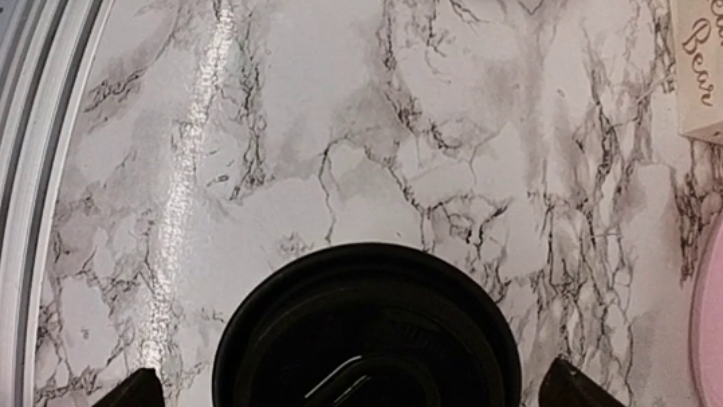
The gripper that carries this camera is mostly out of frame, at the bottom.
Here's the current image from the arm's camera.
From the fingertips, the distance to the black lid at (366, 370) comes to 1.5cm.
